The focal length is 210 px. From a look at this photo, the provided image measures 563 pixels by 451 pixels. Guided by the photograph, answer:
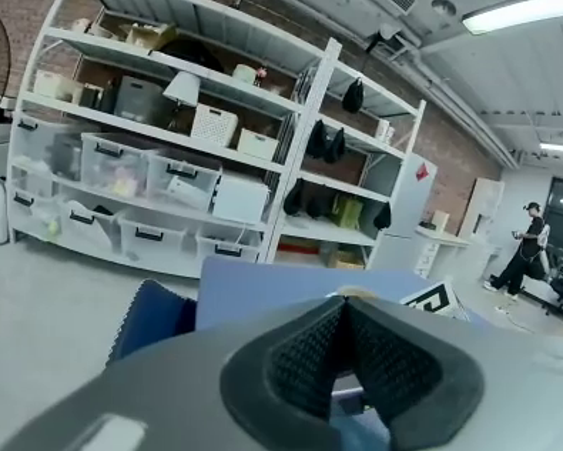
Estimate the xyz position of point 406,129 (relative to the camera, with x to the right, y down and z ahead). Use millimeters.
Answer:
(1531, -1210, 2195)

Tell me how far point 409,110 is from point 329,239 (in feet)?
4.263

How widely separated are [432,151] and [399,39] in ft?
5.528

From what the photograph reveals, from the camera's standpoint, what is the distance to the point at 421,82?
1.738 m

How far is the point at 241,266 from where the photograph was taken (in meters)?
0.591

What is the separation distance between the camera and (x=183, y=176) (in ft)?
3.816

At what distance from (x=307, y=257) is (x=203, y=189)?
4.111 ft

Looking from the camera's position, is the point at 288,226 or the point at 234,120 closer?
the point at 234,120

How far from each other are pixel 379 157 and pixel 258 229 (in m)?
1.447

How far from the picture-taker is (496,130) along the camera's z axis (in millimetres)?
2341

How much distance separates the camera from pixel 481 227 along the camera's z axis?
310.2cm

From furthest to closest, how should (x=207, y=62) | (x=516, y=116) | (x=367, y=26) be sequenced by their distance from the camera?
1. (x=516, y=116)
2. (x=367, y=26)
3. (x=207, y=62)

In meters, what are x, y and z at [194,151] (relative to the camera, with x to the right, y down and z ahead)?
(-0.756, -0.595, 1.781)

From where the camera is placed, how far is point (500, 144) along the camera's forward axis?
7.063 feet

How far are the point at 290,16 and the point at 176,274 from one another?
2.366 metres

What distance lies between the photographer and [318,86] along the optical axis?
1.230 meters

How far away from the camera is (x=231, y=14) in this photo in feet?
3.198

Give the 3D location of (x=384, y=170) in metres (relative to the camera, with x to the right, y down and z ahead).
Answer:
(0.992, -0.535, 1.886)

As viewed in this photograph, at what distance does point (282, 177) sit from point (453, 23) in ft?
7.133

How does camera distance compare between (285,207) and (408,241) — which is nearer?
(285,207)

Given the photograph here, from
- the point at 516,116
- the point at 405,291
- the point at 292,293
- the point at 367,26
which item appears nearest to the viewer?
the point at 292,293

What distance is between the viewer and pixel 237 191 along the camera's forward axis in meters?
1.314

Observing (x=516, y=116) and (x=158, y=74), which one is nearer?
(x=158, y=74)
